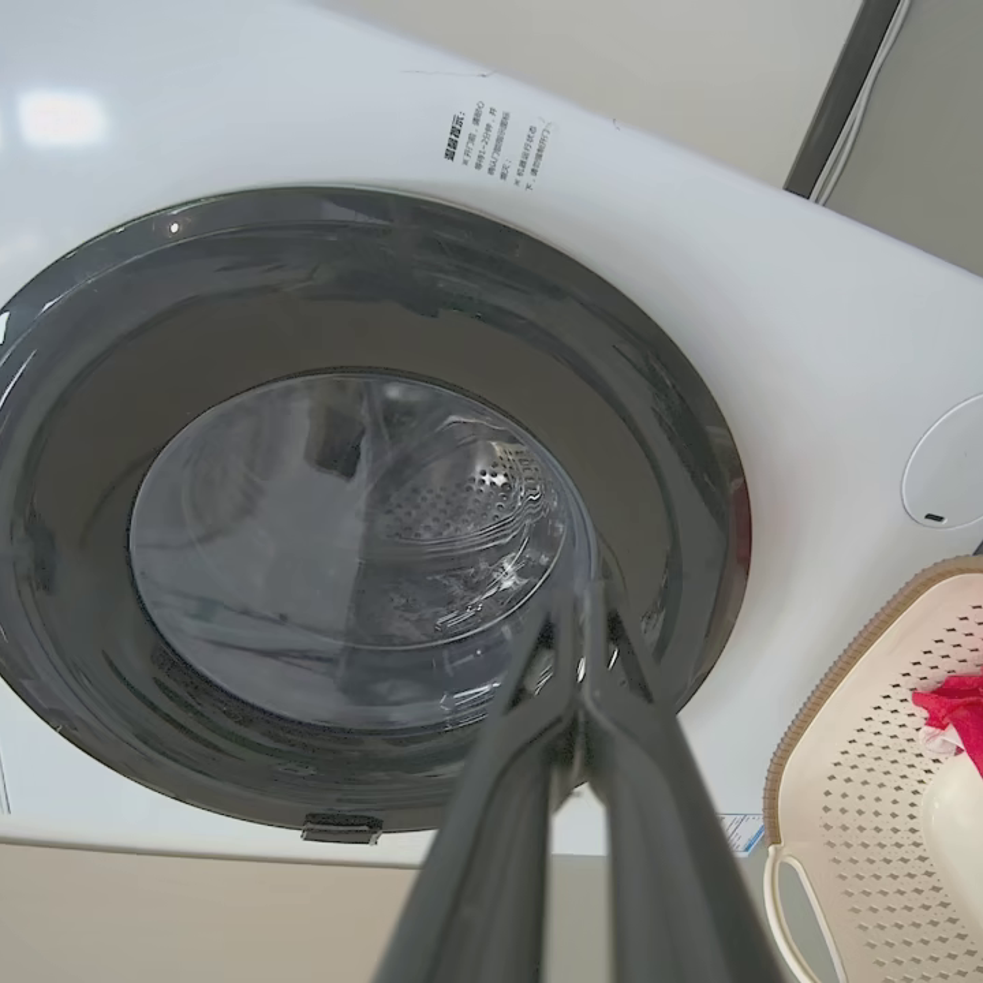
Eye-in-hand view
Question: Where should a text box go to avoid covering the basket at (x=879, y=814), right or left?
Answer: left

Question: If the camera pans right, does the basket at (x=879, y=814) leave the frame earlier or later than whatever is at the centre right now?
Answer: later

